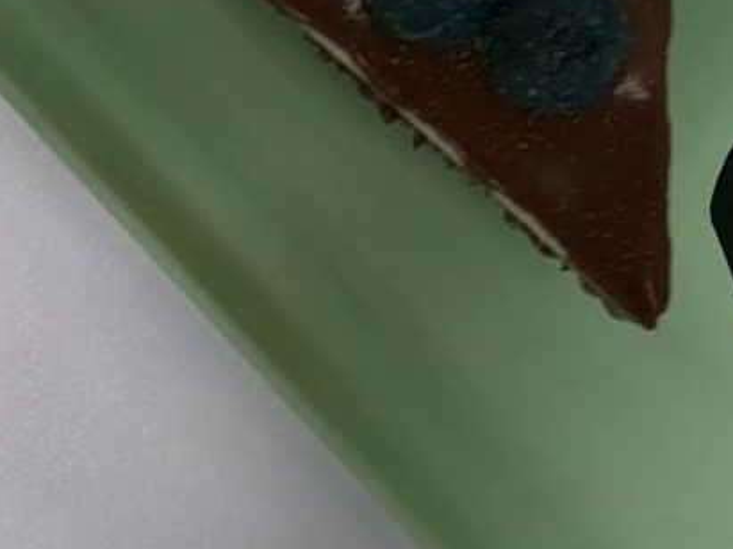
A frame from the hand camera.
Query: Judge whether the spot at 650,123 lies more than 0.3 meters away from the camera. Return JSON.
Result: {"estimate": false}
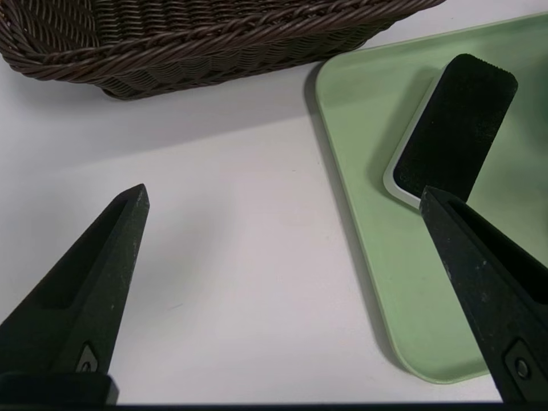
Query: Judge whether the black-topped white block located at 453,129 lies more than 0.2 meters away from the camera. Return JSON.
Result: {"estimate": true}
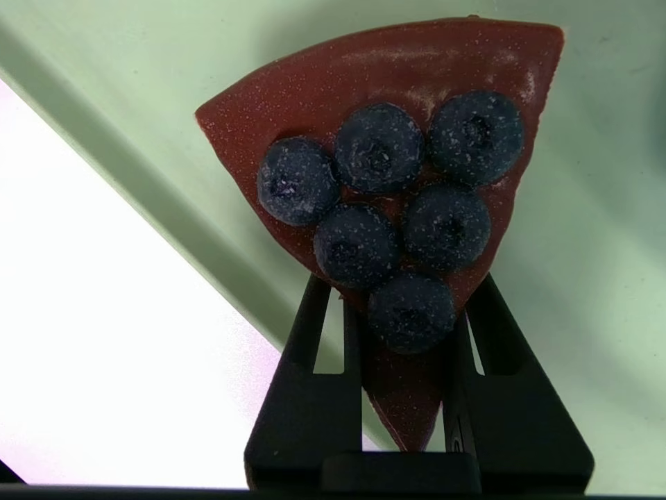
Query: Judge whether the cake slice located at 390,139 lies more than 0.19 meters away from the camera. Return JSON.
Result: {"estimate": false}
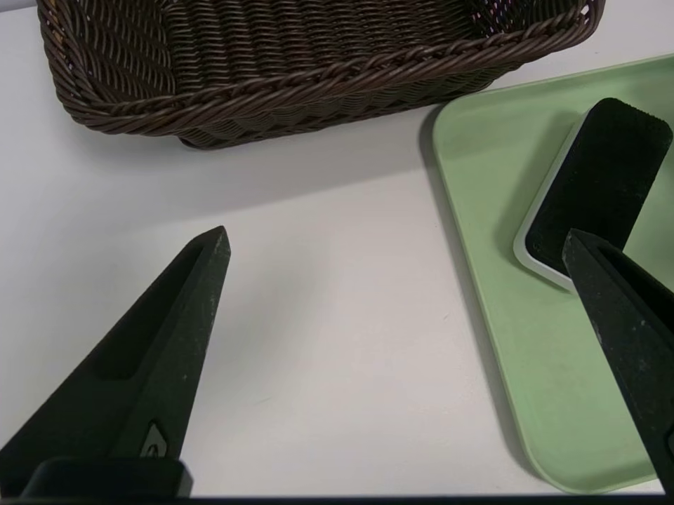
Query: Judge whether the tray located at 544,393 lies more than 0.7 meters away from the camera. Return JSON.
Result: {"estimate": false}
